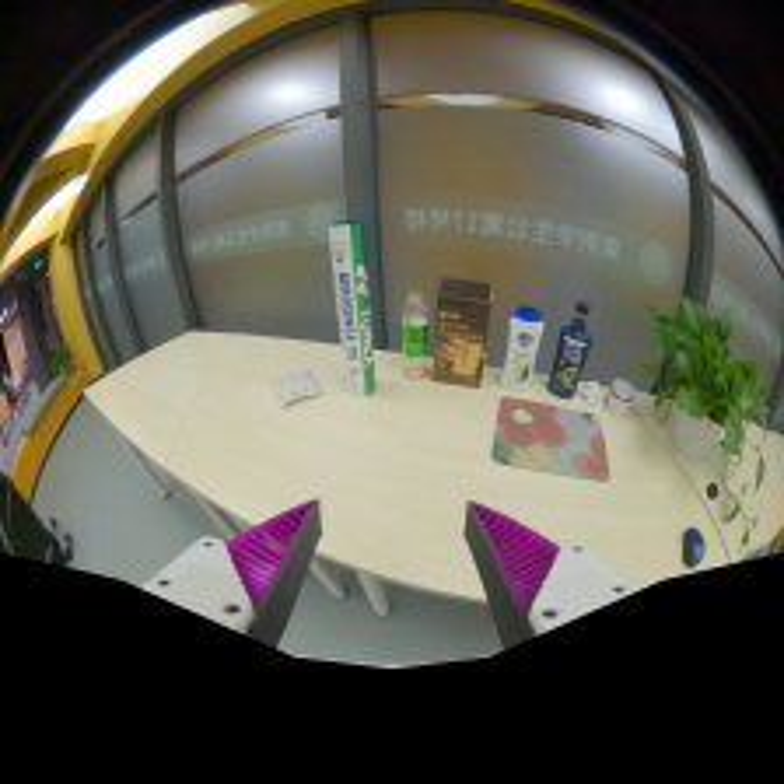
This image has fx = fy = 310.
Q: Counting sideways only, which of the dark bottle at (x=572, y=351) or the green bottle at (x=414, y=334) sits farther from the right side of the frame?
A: The green bottle
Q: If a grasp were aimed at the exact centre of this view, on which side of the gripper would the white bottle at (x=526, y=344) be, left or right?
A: Right
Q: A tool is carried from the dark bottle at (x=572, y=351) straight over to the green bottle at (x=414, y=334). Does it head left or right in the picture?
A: Left
